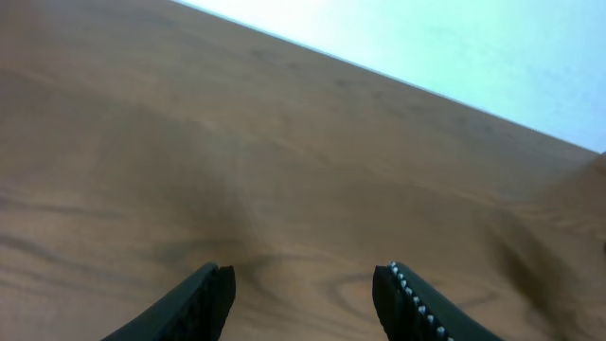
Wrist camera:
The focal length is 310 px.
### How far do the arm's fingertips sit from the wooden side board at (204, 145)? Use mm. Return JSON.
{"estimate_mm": 415}

